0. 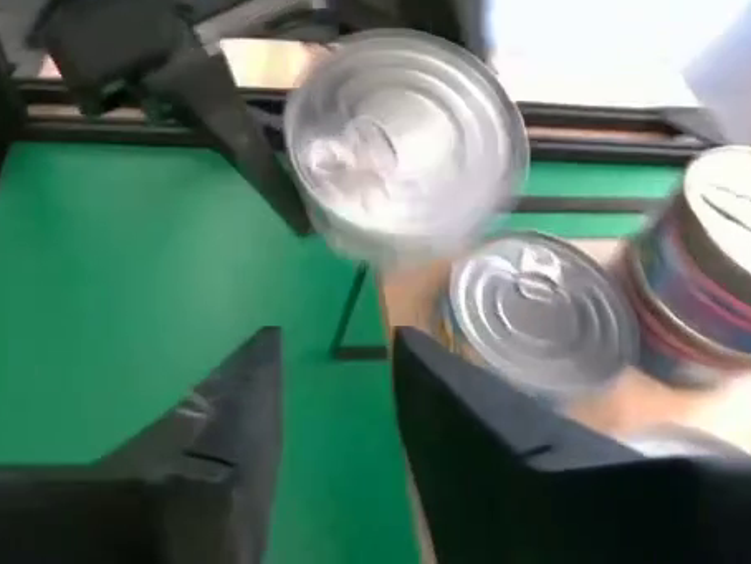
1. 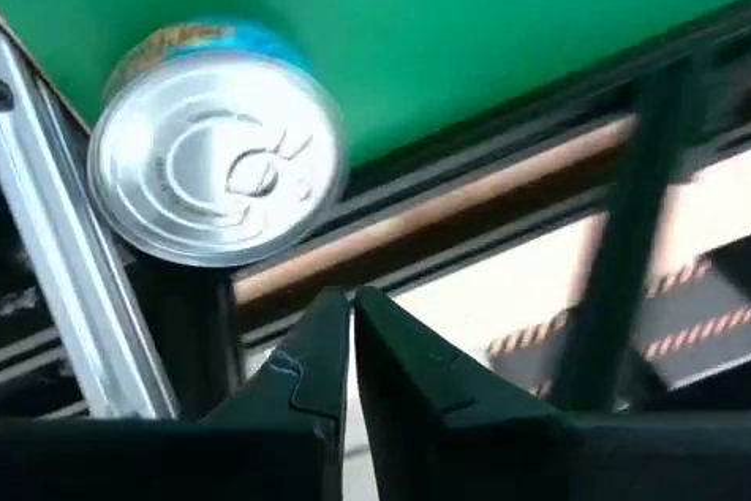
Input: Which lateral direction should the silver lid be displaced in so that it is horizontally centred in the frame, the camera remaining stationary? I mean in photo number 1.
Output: right
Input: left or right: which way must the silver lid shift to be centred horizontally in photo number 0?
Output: left
